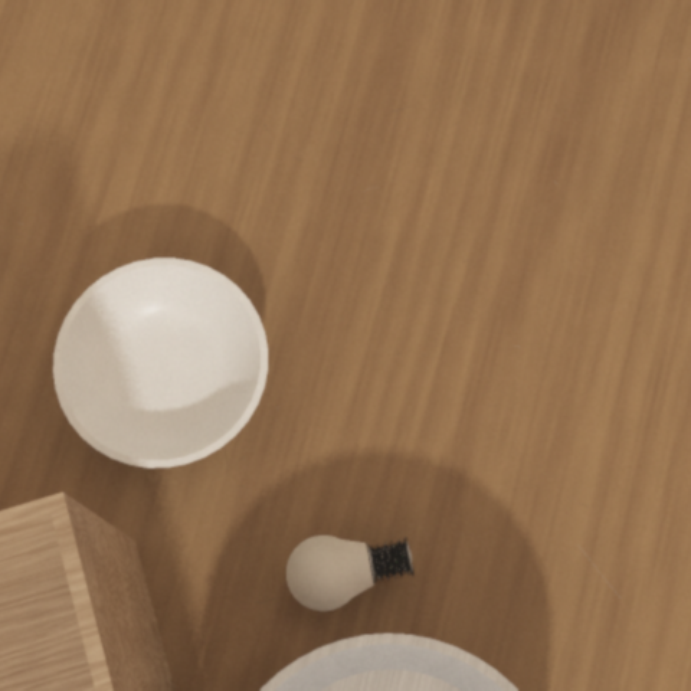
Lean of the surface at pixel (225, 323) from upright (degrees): 44 degrees
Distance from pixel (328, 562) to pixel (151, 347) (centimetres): 12.4cm
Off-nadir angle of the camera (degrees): 14 degrees
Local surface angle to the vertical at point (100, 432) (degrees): 30 degrees
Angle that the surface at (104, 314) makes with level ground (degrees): 53 degrees
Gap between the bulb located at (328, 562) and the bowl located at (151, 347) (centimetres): 5.0cm
